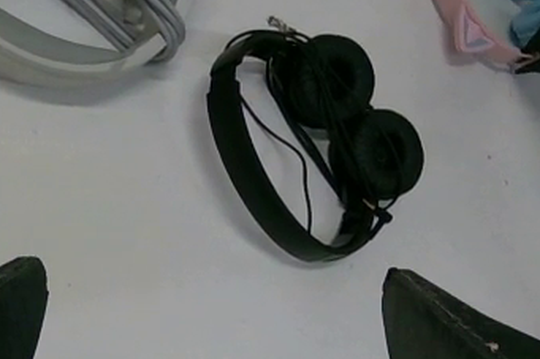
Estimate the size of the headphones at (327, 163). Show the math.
True size ≈ 16.6 cm
Opposite edges: (245, 34), (374, 236)
Size in pixels = √((374 - 245)² + (236 - 34)²) = 240 px
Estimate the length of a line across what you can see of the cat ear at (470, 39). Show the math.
True size ≈ 3.9 cm
Opposite edges: (455, 21), (480, 51)
Size in pixels = √((480 - 455)² + (51 - 21)²) = 39 px
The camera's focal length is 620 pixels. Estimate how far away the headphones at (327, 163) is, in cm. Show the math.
Depth = focal length · true size / size in pixels = 620 · 16.6 / 240 = 42.9 cm
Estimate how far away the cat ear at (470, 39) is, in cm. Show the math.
Depth = focal length · true size / size in pixels = 620 · 3.9 / 39 = 62.0 cm
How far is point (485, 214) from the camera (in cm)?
56.3
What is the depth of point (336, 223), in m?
0.457
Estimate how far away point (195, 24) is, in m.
0.443
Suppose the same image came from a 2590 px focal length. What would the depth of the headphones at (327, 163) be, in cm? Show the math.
Depth = focal length · true size / size in pixels = 2590 · 16.6 / 240 = 179.1 cm
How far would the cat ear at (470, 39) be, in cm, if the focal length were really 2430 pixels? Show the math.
Depth = focal length · true size / size in pixels = 2430 · 3.9 / 39 = 243.0 cm
